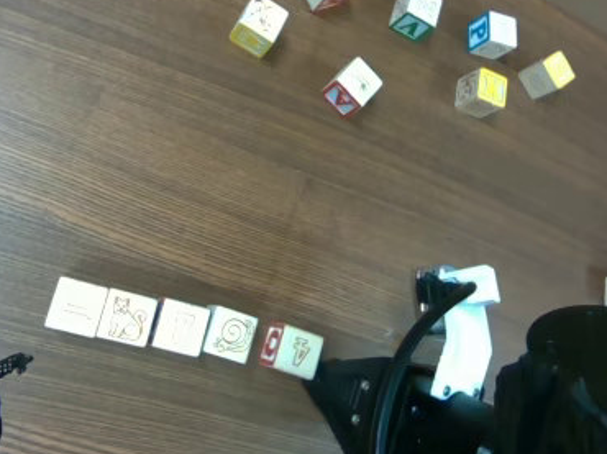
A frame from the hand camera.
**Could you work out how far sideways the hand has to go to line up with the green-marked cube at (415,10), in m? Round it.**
Right 0.13m

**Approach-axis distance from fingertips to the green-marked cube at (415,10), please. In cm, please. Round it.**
39cm

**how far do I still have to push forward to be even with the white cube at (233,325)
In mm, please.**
198mm

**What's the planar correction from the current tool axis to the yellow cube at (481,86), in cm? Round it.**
Right 19cm, down 5cm

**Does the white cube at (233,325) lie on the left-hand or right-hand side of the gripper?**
Left

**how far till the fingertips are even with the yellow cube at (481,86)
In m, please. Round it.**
0.38m

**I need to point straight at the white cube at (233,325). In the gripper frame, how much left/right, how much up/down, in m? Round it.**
Left 0.02m, down 0.15m

